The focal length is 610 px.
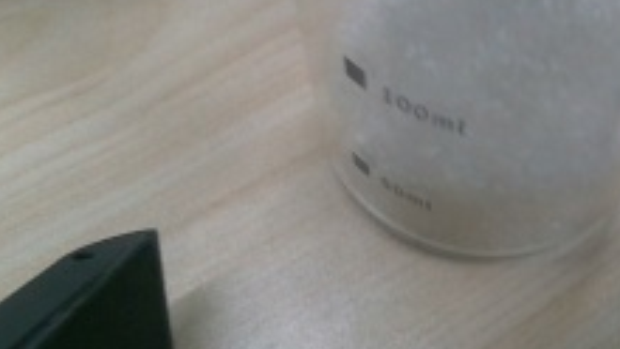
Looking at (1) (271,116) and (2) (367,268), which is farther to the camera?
(1) (271,116)

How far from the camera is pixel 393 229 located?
11.9 centimetres

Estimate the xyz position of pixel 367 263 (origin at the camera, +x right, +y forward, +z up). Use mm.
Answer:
(12, 119, -17)

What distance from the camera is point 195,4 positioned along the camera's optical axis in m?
0.16

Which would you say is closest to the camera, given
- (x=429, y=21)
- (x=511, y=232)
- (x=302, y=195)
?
(x=429, y=21)

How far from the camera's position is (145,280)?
83mm

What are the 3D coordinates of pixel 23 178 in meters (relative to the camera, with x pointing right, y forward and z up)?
(-0.059, 0.136, -0.001)

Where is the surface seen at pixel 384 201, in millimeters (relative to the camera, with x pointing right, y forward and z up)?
(14, 110, -5)

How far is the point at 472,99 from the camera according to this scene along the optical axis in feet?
0.25

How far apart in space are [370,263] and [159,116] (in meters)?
0.06

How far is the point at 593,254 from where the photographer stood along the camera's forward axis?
0.376ft

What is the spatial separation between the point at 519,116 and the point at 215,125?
7.8cm

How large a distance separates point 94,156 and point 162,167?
0.050 feet

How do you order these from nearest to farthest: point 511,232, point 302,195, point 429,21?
point 429,21 → point 511,232 → point 302,195

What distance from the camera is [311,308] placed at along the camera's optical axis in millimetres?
115

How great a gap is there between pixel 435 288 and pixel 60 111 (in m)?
0.09

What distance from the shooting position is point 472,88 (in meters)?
0.07

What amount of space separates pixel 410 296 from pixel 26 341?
0.227ft

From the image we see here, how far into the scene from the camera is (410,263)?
0.12 metres

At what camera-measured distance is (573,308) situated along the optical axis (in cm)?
11.0

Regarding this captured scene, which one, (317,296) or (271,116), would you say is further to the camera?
(271,116)

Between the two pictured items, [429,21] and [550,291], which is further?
[550,291]
